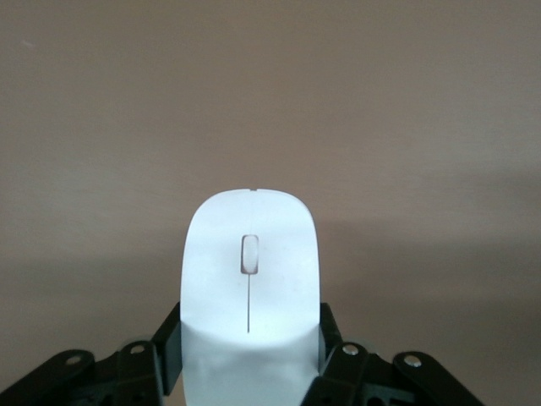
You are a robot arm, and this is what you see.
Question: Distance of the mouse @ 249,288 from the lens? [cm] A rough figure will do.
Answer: 13 cm

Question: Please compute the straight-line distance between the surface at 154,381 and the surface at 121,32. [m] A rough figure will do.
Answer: 0.30 m

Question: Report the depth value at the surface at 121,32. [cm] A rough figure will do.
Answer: 28 cm

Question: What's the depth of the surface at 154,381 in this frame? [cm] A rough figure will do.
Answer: 9 cm

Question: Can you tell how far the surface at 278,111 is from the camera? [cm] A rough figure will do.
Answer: 27 cm

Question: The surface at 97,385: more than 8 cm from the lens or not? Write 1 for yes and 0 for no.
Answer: 1

